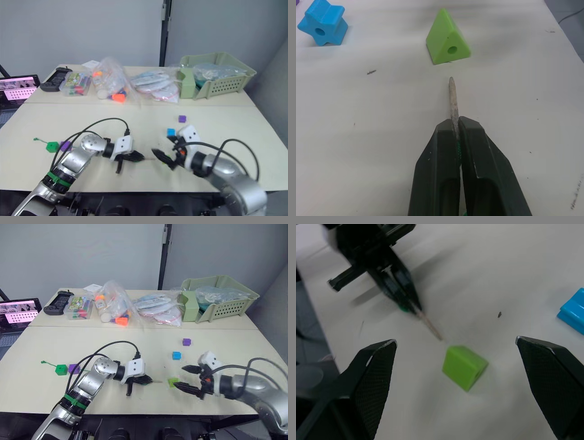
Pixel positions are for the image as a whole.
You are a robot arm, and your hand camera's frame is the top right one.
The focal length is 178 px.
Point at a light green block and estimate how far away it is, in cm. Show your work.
Position in the image: (446, 40)
Opposite edges: (436, 15), (453, 61)
Size in the image = sqrt((453 - 436)**2 + (61 - 15)**2) = 49 px
Physical size ~ 3.7 cm
Distance = focal length * physical size / size in the image = 178 * 3.7 / 49 = 13.4 cm
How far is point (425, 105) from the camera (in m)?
0.119
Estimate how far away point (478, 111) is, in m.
0.115
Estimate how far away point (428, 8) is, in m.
0.188
